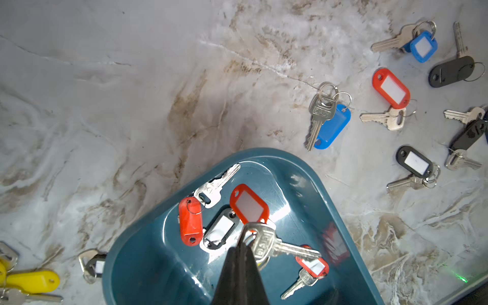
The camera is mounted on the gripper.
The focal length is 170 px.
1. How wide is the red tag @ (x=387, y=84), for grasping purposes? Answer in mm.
About 22 mm.
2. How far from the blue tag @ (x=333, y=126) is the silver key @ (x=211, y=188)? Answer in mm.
About 133 mm.
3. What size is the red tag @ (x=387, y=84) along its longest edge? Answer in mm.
About 49 mm.
